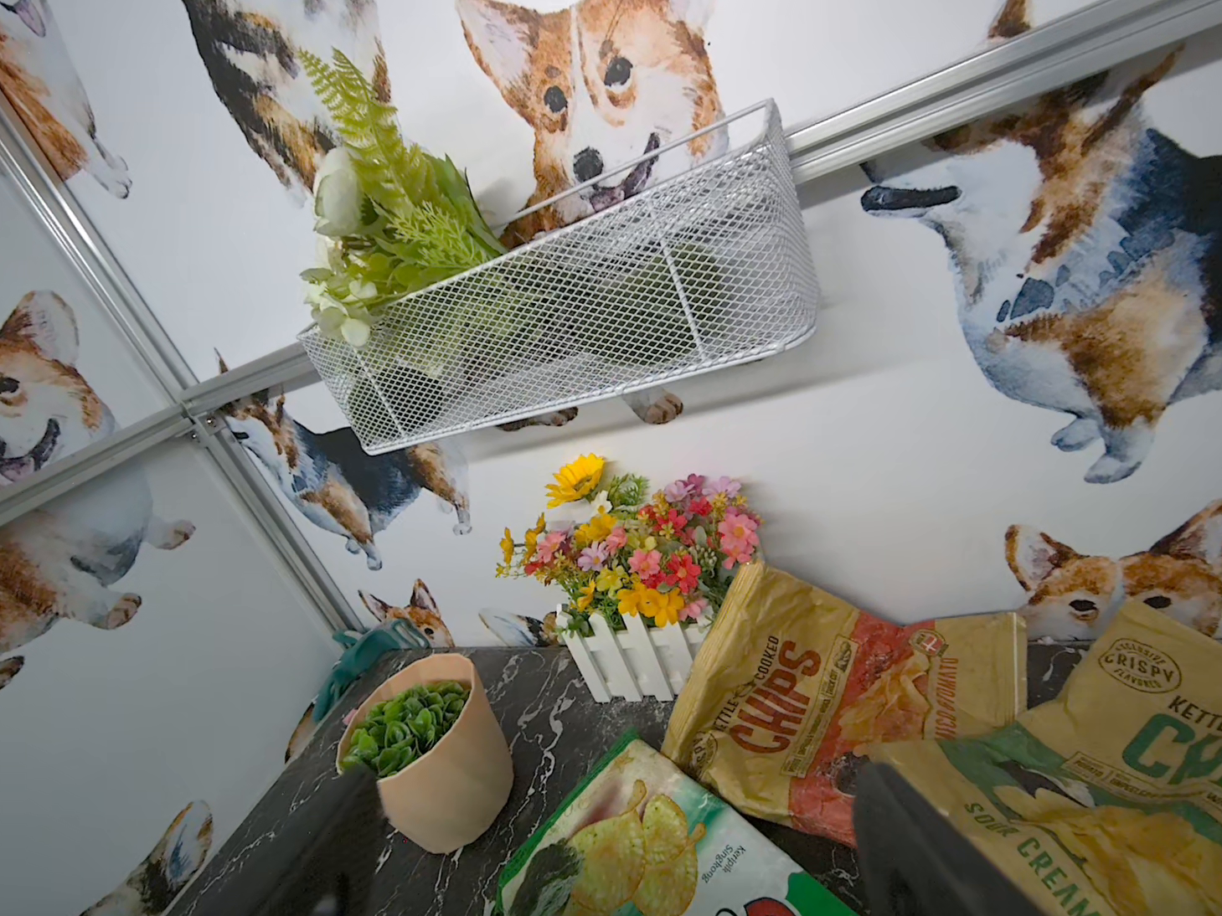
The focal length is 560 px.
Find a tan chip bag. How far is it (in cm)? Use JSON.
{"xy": [813, 681], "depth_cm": 51.8}
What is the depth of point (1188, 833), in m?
0.308
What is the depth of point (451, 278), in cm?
38.0
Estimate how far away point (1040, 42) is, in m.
0.311
